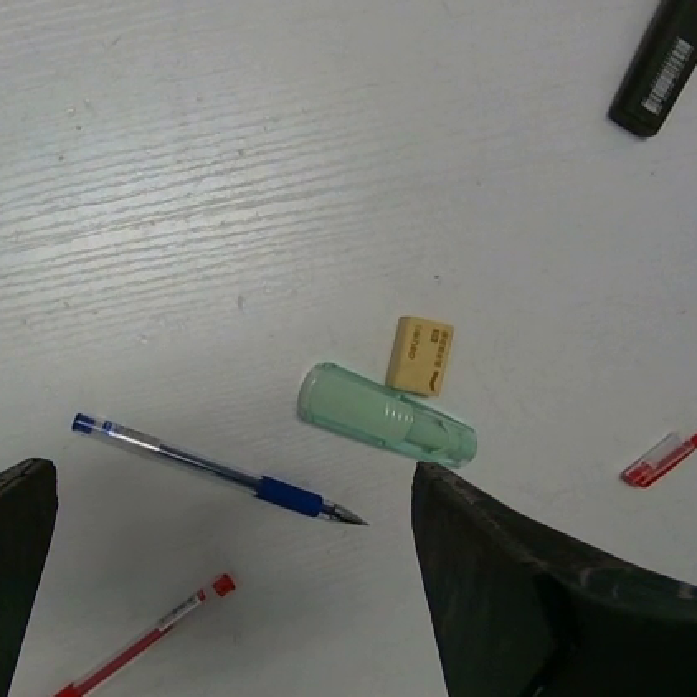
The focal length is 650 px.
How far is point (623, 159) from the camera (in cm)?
30.1
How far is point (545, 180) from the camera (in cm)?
29.6
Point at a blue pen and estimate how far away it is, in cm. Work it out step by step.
Pixel: (275, 491)
Edges: (74, 418), (366, 525)
Span in the image = √((366 - 74)² + (525 - 418)²) = 311 px
Actual span ≈ 13.8 cm
Depth = focal length · actual span / span in the image = 650 · 13.8 / 311 = 28.8 cm
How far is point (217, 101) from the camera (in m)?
0.270
